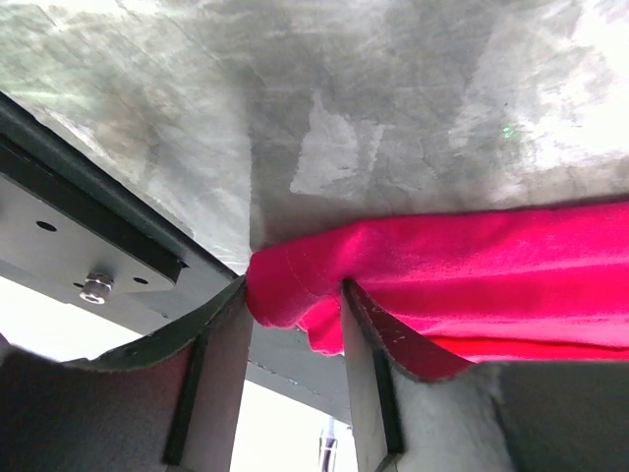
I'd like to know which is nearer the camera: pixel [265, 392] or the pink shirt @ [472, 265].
the pink shirt @ [472, 265]
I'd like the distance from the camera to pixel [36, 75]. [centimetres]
8.5 centimetres
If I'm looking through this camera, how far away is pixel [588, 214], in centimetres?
9.2 centimetres
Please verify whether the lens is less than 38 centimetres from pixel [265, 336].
yes
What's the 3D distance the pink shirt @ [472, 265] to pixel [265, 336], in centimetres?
14.4 centimetres
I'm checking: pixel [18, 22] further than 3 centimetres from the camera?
yes
